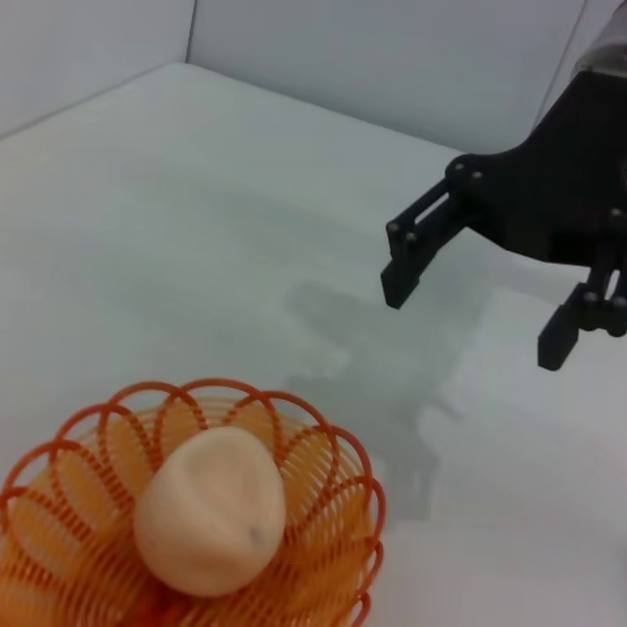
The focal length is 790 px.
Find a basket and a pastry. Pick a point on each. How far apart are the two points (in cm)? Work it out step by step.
Basket: at (64, 523), depth ≈ 31.2 cm
Pastry: at (210, 512), depth ≈ 28.0 cm
Difference in the image plane ≈ 5.9 cm
Depth difference = 31.2 - 28.0 = 3.2 cm
Distance = sqrt(difference in the image plane^2 + depth difference^2) = sqrt(5.9^2 + 3.2^2) = 6.7 cm
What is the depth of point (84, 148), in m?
0.661
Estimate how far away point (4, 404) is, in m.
0.396
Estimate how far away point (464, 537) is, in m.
0.388
